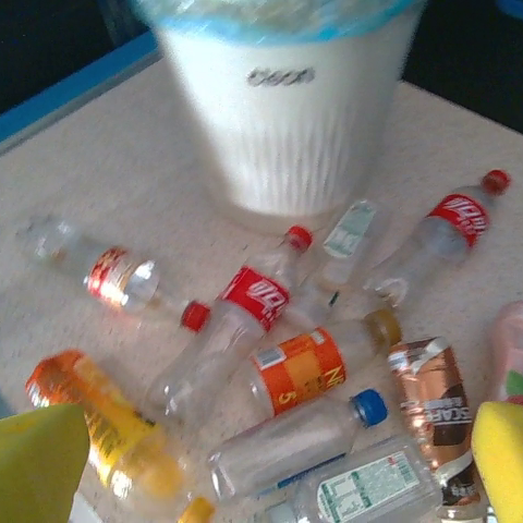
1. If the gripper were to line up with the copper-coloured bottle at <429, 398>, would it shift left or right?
The copper-coloured bottle at <429, 398>? right.
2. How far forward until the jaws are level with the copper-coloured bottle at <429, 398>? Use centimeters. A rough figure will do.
Estimated 21 cm.
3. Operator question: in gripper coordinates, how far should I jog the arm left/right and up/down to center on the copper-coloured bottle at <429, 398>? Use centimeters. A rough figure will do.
It's 13 cm right and 19 cm down in the gripper's frame.
